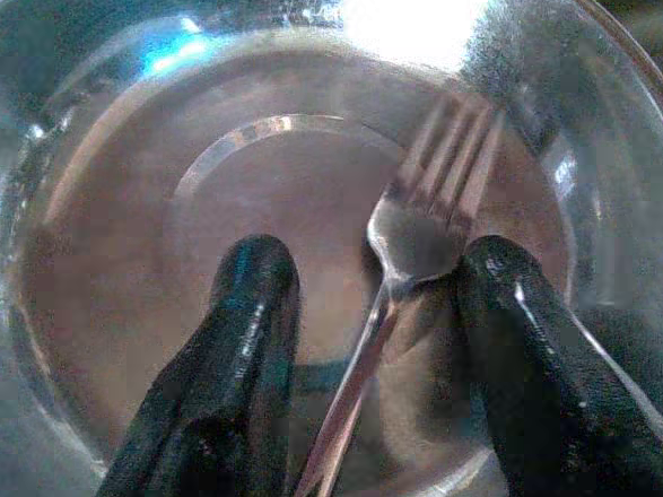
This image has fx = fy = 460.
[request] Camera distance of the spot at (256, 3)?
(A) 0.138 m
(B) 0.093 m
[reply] (A)
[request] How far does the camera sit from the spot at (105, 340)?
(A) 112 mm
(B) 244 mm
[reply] (A)
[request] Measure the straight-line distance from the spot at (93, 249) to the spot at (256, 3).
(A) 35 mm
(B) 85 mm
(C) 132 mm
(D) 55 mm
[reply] (B)
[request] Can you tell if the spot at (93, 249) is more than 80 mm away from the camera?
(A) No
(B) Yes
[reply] (B)
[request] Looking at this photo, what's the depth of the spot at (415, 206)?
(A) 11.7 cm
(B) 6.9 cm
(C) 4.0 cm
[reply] (A)
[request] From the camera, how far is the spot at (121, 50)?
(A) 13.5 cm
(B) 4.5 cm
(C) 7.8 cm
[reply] (A)
